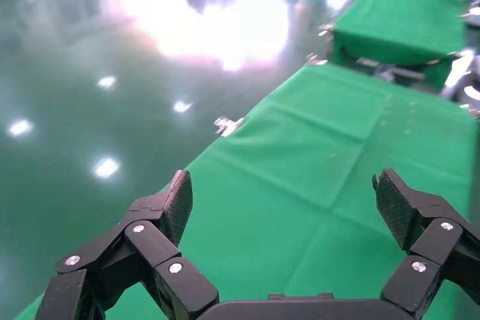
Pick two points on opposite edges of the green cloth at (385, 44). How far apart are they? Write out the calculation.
Real size ≈ 60.9 cm
Endpoints: (333, 44), (464, 44)
Size in the image = 464 − 333 = 131 px
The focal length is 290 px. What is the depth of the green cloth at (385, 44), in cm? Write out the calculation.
Depth = focal length × real size / size in the image = 290 × 60.9 / 131 = 134.8 cm
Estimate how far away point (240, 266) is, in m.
0.512
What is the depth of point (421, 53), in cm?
128.2
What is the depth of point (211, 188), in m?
0.626
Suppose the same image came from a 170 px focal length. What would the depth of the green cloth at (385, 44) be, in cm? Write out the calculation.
Depth = focal length × real size / size in the image = 170 × 60.9 / 131 = 79.0 cm
